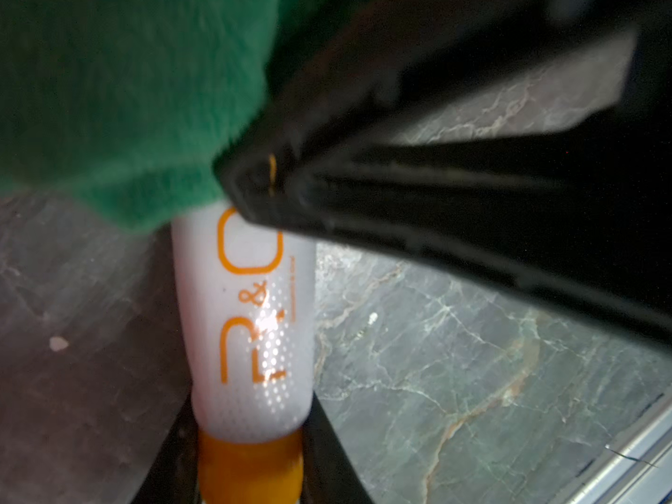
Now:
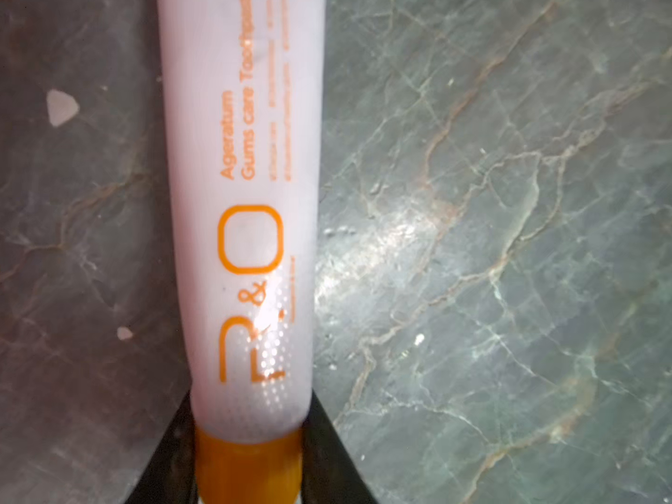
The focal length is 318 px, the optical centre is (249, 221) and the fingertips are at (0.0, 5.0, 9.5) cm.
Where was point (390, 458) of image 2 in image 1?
[354, 442]
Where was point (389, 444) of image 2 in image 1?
[351, 428]
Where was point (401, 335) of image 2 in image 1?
[354, 316]
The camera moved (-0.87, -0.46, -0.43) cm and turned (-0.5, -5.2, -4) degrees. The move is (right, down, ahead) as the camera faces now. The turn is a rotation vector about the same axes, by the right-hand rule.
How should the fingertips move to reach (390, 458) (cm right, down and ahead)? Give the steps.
In image 1: (354, 442)
Lens distortion: small
Corrected for the turn = (354, 442) rotated by (0.5, 5.2, 4) degrees = (370, 453)
Parallax in x = 370 - 390 = -20 px
Pixels from centre = 370 - 249 = 121 px
Depth = (focal length * move right - pixels from centre * move ahead) / parallax = (318 * (-0.87) - 121 * (-0.43)) / (-20) = (-276.66 - (-52.03)) / (-20) = -224.63 / (-20) = 11.2 cm
Right of the camera ≈ 5.0 cm
Down from the camera ≈ 7.8 cm
From the fingertips = (right, down, depth) - fingertips = (5.0, 7.8, 11.2) - (0.0, 5.0, 9.5) = (5.0, 2.8, 1.7) cm
If I closed now, would that point be between the fingertips? no
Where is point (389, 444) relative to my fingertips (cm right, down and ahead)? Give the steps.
In image 1: (351, 428)
Lens distortion: small
Corrected for the turn = (351, 428) rotated by (0.5, 5.2, 4) degrees = (368, 438)
Parallax in x = 368 - 389 = -21 px
Pixels from centre = 368 - 249 = 119 px
Depth = (focal length * move right - pixels from centre * move ahead) / parallax = (318 * (-0.87) - 119 * (-0.43)) / (-21) = (-276.66 - (-51.17)) / (-21) = -225.49 / (-21) = 10.7 cm
Right of the camera ≈ 4.8 cm
Down from the camera ≈ 7.0 cm
From the fingertips = (right, down, depth) - fingertips = (4.8, 7.0, 10.7) - (0.0, 5.0, 9.5) = (4.8, 2.0, 1.2) cm
If I closed now, would that point be between the fingertips? no
